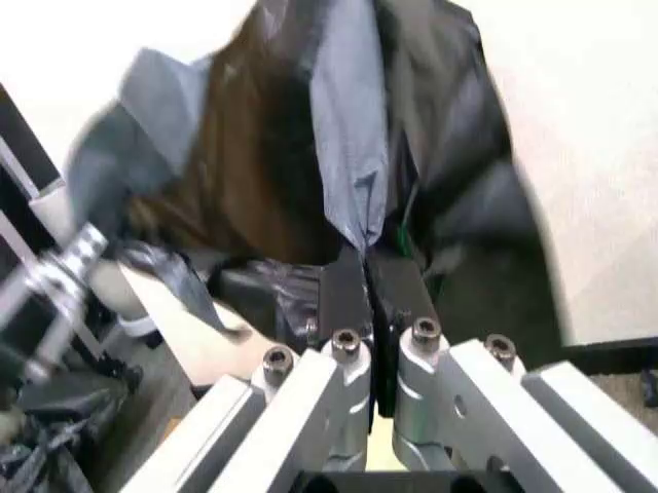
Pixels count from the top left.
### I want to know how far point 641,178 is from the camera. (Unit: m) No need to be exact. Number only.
0.40

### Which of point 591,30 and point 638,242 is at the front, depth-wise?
point 591,30

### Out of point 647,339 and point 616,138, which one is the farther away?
point 647,339

